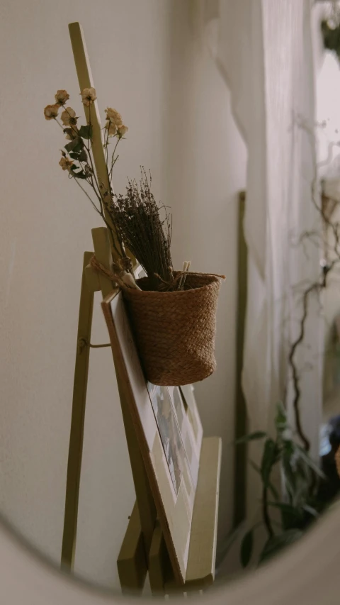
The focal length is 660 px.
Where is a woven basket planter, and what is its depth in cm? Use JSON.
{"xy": [175, 330], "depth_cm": 97.3}
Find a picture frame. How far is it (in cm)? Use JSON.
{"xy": [159, 436], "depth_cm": 102.2}
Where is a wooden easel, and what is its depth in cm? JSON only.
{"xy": [142, 516], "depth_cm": 109.0}
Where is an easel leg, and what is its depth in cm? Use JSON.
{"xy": [76, 422], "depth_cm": 106.3}
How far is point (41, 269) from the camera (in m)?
1.130
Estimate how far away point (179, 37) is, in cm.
139.3
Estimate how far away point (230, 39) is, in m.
1.571
